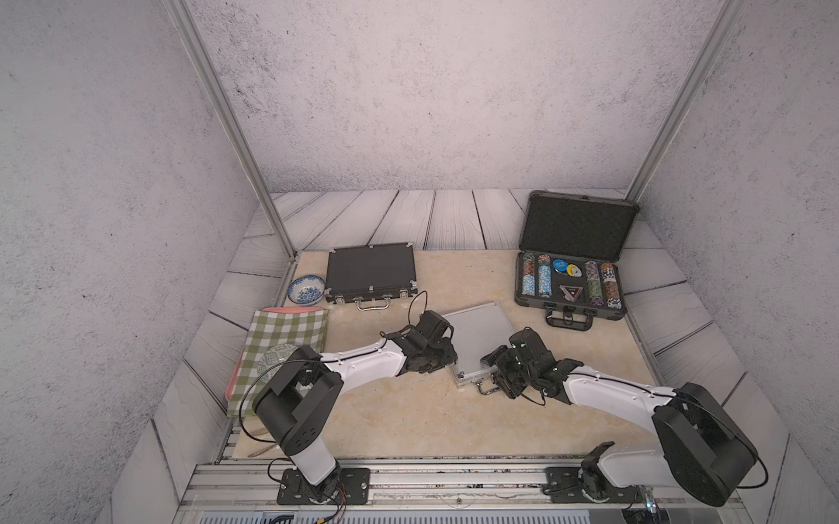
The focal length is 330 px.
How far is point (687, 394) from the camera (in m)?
0.464
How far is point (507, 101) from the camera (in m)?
0.876
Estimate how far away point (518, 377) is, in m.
0.752
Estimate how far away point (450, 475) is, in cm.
76.7
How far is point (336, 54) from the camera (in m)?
0.794
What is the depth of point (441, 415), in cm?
85.3
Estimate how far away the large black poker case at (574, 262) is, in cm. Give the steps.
Real size ≈ 42.6 cm
Opposite edges: (565, 329), (583, 194)
Apparent size = sqrt((583 - 565)^2 + (329 - 194)^2) = 136 px
Distance = focal length * real size / apparent size = 330 * 42.6 / 136 = 103.4 cm
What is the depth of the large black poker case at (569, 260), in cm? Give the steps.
Real size ≈ 34.2 cm
Opposite edges: (517, 253), (621, 267)
Apparent size = sqrt((621 - 517)^2 + (267 - 253)^2) = 105 px
Distance = focal length * real size / apparent size = 330 * 34.2 / 105 = 107.5 cm
